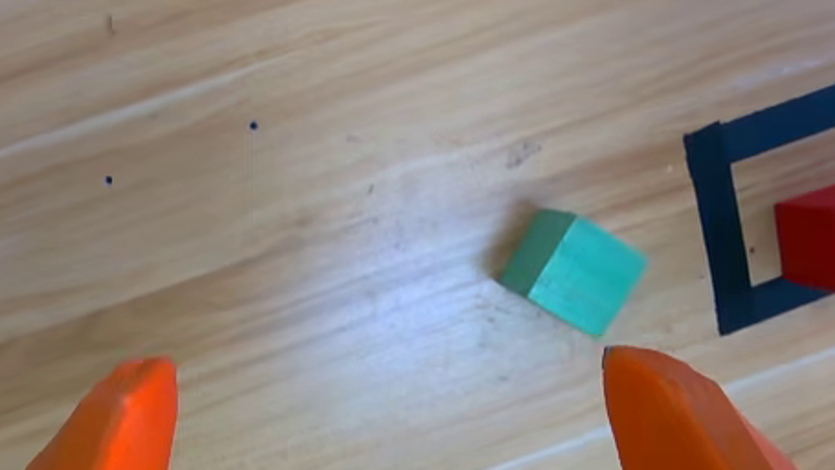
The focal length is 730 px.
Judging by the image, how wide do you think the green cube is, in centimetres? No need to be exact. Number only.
5

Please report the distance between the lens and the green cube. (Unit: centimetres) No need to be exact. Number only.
30

